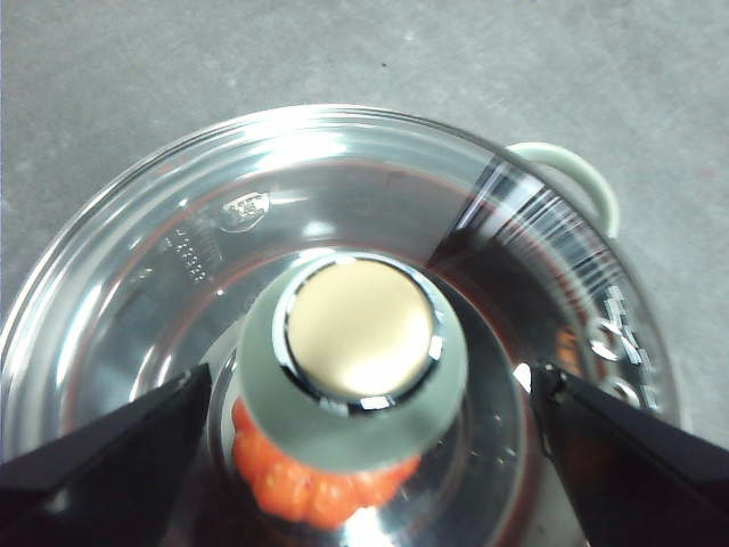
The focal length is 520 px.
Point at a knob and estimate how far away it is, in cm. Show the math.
Location: (353, 362)
Opposite edges: (309, 278), (413, 383)
Span in the image = √((413 - 309)² + (383 - 278)²) = 148 px
Real span ≈ 4.1 cm
Depth = focal length × real span / span in the image = 520 × 4.1 / 148 = 14.4 cm
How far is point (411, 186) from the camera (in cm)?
24.6
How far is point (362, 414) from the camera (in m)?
0.138
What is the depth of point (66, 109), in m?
0.389
